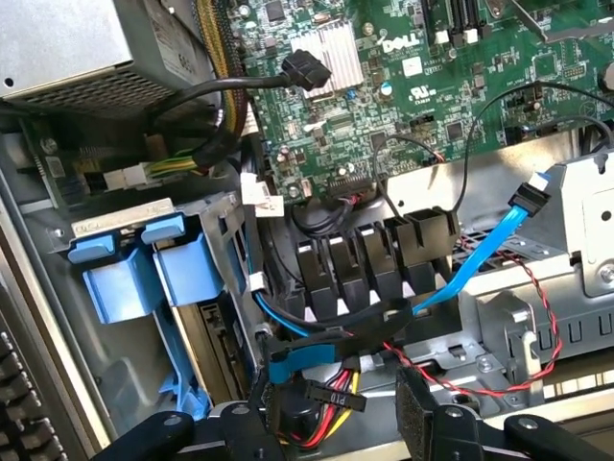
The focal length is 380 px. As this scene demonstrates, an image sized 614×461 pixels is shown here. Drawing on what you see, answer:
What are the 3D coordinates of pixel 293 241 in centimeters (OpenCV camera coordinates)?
(-1.0, 0.5, 30.1)

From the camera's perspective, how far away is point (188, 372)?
8.13 inches

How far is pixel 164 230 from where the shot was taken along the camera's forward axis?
0.15 meters

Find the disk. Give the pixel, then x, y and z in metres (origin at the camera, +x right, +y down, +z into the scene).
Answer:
(120,288), at (-0.081, 0.023, 0.164)

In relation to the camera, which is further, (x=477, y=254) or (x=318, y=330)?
(x=318, y=330)

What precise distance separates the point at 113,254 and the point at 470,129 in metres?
0.26

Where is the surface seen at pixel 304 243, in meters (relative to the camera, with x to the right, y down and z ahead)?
(-0.001, 0.006, 0.250)

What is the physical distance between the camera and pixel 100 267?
0.16 meters

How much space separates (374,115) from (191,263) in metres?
0.19

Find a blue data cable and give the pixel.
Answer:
[480, 264]

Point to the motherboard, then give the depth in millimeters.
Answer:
(384,87), 273 millimeters

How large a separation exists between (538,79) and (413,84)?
9.5 cm

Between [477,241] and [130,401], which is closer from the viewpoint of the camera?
[130,401]

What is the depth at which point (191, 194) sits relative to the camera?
27.9 cm

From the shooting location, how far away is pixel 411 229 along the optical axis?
22.5 centimetres

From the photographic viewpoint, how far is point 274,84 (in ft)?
0.64

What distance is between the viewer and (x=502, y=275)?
0.23 meters

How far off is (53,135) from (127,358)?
4.63 inches

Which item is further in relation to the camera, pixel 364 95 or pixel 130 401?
pixel 364 95

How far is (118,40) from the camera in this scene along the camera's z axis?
13.4 cm
